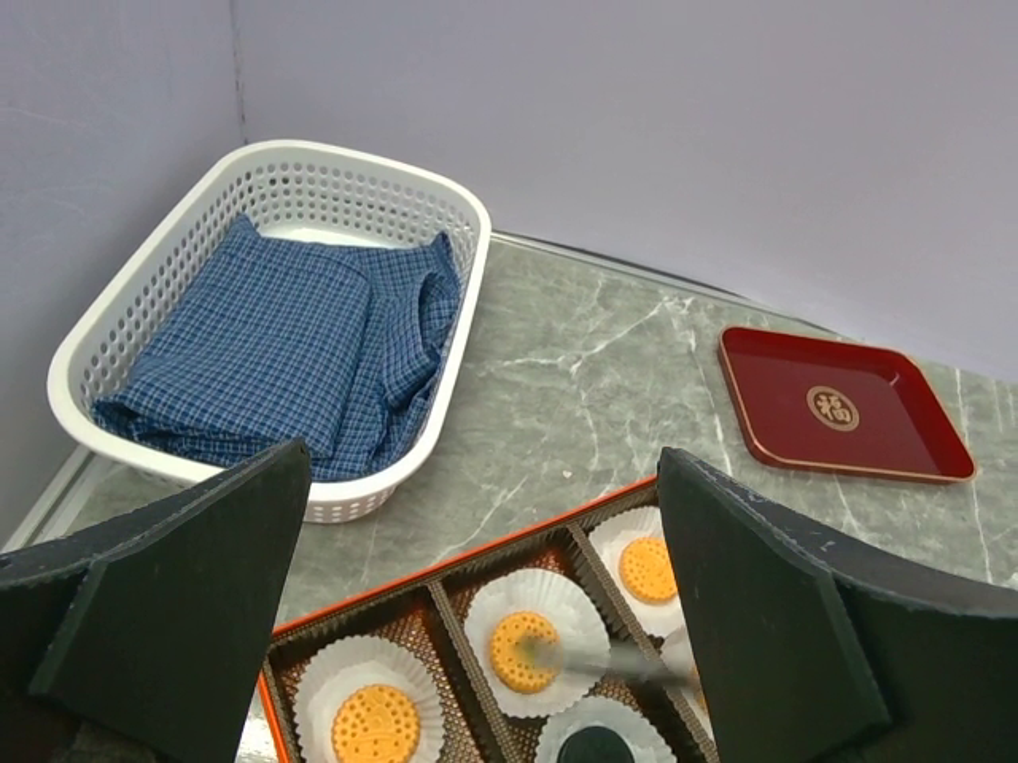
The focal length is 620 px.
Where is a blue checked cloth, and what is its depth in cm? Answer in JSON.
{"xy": [312, 342], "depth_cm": 47.3}
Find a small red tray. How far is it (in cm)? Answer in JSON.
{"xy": [821, 406], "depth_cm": 61.8}
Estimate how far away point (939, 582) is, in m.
0.070
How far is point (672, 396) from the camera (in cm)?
58.7
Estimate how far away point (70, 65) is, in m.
0.384
